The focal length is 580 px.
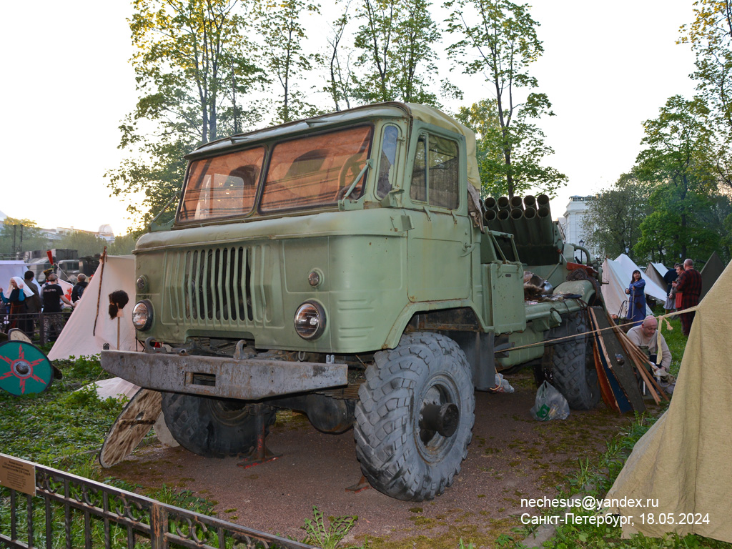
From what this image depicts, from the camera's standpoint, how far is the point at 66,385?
31.0 ft

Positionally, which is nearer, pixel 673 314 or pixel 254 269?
pixel 673 314

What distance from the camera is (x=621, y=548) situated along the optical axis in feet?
11.0

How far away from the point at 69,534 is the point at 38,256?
52.3m

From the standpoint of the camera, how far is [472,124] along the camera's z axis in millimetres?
30203

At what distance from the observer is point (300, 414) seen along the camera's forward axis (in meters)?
7.16

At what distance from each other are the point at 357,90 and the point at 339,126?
18068mm

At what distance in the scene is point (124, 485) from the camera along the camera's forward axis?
4625 mm

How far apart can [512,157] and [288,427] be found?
16.2 meters

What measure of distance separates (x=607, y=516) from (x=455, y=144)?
10.3 feet

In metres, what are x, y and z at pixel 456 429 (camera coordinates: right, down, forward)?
(0.71, 1.22, 4.61)

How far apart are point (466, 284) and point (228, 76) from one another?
18749 mm

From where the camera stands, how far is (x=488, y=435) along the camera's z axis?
6281mm

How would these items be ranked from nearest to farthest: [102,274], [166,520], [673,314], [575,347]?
[166,520] < [673,314] < [575,347] < [102,274]

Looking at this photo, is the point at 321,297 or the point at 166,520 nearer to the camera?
the point at 166,520

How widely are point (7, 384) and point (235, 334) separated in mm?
5915

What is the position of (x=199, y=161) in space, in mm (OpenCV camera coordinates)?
(-1581, -1073, 5539)

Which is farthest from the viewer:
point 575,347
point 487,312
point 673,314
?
point 575,347

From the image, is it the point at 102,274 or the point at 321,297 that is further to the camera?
the point at 102,274

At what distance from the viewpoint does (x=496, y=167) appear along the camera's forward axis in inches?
777

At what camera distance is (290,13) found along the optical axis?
22.0 m

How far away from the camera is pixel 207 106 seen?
20.9 m

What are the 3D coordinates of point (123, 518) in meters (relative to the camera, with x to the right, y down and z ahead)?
(-1.01, 1.01, 2.43)
